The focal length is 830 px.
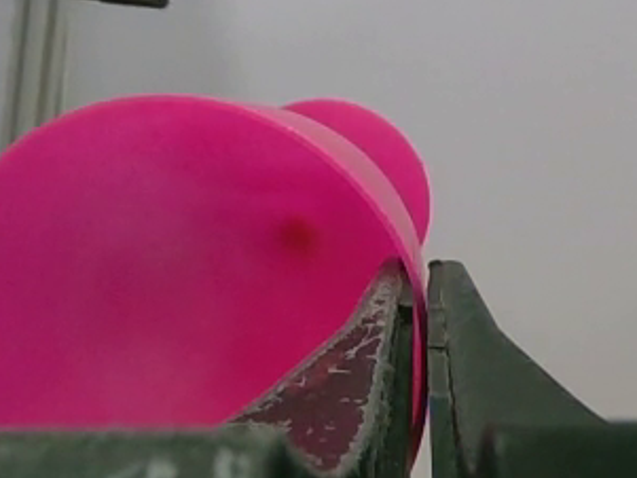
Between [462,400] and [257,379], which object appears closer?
[462,400]

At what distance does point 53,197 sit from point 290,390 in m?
0.077

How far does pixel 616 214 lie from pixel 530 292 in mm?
84

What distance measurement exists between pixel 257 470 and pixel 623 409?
1.822 ft

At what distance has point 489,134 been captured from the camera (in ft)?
1.828

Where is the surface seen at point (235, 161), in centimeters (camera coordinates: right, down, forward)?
(-1.5, -1.5, 16.1)

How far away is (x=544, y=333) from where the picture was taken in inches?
22.14

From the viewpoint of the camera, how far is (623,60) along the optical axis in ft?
1.623

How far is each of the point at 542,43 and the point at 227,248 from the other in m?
0.403

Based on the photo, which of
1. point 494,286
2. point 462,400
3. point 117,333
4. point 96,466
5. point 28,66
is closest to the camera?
point 96,466

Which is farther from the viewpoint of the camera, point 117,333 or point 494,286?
point 494,286

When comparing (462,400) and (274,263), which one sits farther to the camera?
(274,263)

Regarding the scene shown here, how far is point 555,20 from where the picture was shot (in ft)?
1.688

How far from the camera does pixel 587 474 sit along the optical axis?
1.28 inches

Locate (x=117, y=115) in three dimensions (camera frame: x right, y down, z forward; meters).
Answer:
(-0.032, -0.020, 0.140)

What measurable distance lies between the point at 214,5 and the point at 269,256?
0.528 metres

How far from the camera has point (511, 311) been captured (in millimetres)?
574

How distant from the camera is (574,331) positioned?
1.804ft

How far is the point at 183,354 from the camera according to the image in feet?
0.585

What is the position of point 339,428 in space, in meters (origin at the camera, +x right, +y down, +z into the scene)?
(0.002, 0.018, 0.081)

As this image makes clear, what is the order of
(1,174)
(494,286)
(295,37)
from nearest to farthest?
(1,174), (494,286), (295,37)

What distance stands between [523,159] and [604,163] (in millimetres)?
56

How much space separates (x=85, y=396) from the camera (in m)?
0.167
